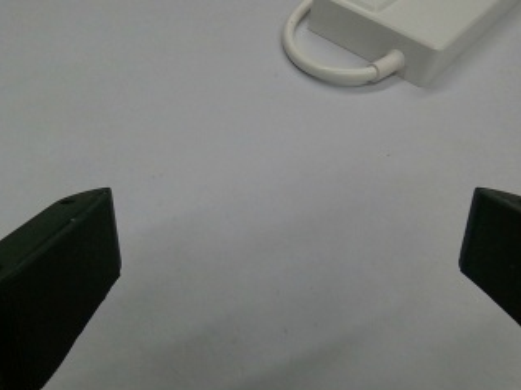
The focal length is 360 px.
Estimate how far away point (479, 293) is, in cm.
13.7
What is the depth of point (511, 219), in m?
0.077
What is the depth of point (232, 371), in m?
0.118
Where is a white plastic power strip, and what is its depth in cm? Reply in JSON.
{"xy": [408, 35], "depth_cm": 19.5}
